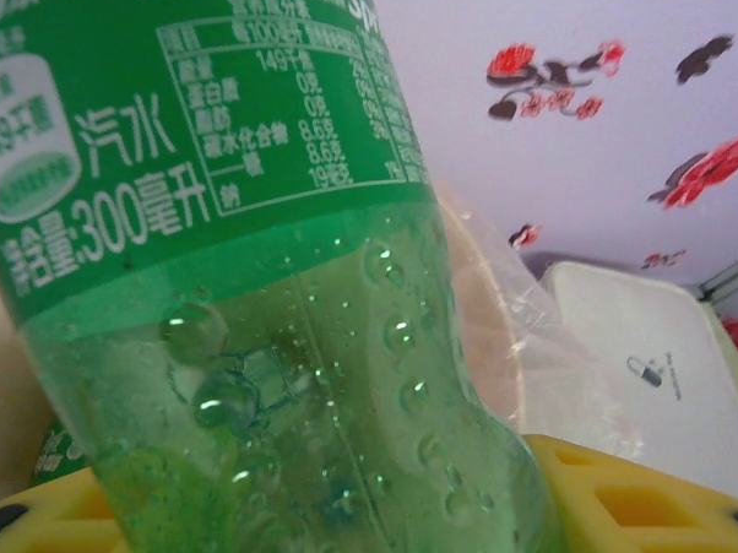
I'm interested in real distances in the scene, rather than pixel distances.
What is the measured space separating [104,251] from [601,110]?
1.431 feet

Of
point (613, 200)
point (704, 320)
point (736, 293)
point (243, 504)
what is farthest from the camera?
point (736, 293)

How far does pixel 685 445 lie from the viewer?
46.1cm

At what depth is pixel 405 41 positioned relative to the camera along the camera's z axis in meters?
0.313

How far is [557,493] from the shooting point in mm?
65

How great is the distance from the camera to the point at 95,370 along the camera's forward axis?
0.181ft

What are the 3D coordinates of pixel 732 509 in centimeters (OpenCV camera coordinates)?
(4.7, 3.0, 6.2)

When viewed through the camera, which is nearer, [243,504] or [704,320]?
[243,504]

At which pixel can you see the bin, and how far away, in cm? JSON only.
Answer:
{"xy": [494, 304], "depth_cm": 21.2}

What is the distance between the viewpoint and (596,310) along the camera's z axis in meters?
0.521

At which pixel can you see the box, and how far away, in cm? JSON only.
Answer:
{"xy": [651, 364], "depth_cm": 50.6}

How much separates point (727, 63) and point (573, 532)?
18.27 inches

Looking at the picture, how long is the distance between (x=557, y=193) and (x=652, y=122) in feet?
0.335

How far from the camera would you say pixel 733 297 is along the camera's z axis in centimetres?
76.0

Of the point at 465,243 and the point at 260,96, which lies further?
the point at 465,243

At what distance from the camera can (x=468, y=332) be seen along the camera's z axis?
0.223 m

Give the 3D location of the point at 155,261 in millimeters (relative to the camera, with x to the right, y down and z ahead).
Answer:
(-24, -2, 54)

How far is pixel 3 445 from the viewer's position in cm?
27.8

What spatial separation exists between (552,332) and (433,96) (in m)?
0.221

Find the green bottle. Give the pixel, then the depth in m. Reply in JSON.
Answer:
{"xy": [247, 303], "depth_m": 0.056}
